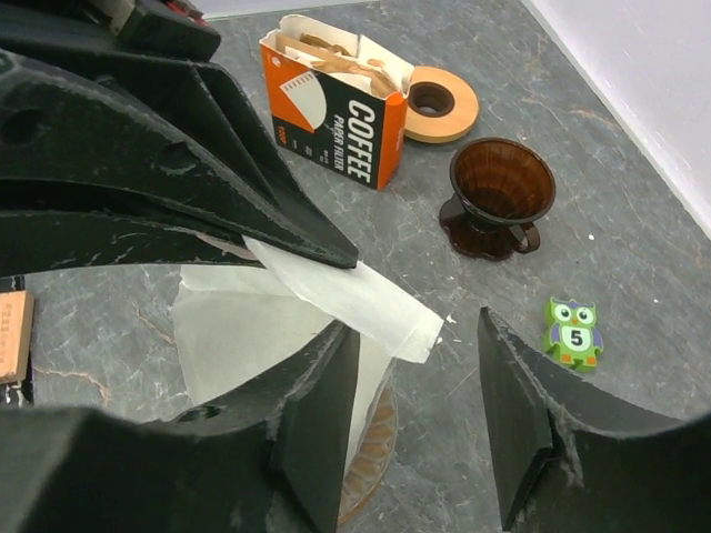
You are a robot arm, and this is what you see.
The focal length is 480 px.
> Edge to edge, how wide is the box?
143 mm
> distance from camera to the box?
436 mm
